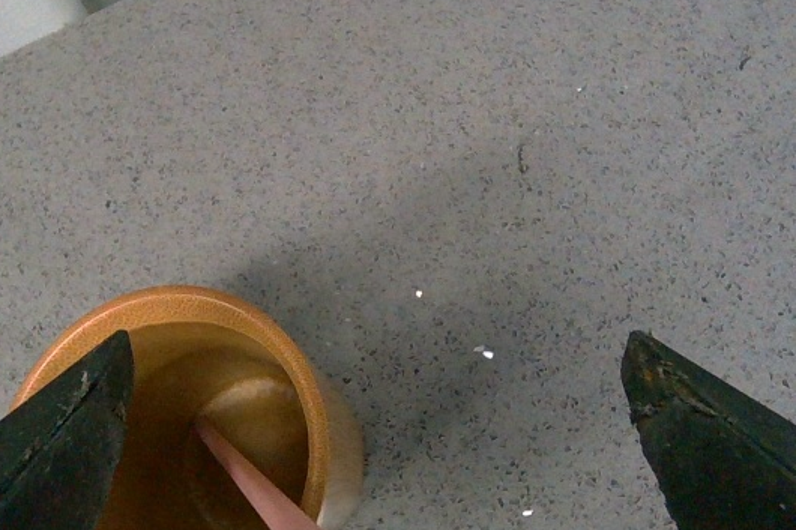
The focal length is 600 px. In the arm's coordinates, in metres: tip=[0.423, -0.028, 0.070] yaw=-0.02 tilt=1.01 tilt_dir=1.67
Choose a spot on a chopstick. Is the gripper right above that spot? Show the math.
Chopstick: at (274, 502)
Spot straight below the gripper: (405, 451)
Error right in the picture ~ -0.026 m
Error up in the picture ~ -0.023 m
Picture right, in the arm's axes = (cos(yaw), sin(yaw)) = (cos(-0.02), sin(-0.02)) = (1.000, -0.020)
Picture up, in the arm's axes = (-sin(yaw), cos(yaw)) = (0.020, 1.000)
Move = error right * picture right + error up * picture up = -0.026 * (1.000, -0.020) + (-0.023) * (0.020, 1.000) = (-0.026, -0.022) m
New position = tip + move = (0.423, -0.028) + (-0.026, -0.022) = (0.397, -0.050) m
Length of the move = sqrt((-0.026)**2 + (-0.022)**2) = 0.034 m
Lined up (within 0.02 m)? 0.034 >= 0.02, so no
